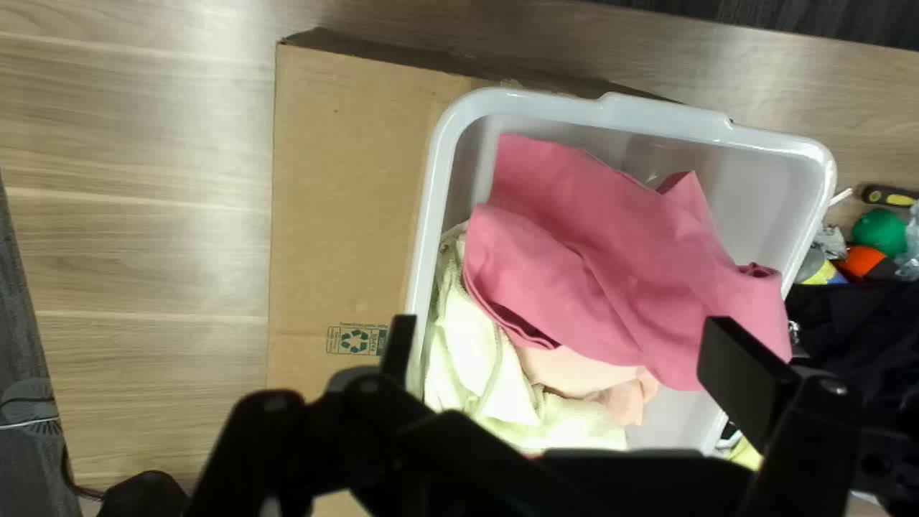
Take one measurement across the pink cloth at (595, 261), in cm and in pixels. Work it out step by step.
True size ~ 18.3 cm
Opposite edges: (467, 234), (782, 301)
Size in pixels = sqrt((782 - 467)**2 + (301 - 234)**2) = 322 px
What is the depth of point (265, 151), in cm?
63.7
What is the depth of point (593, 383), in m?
0.441
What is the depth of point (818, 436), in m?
0.092
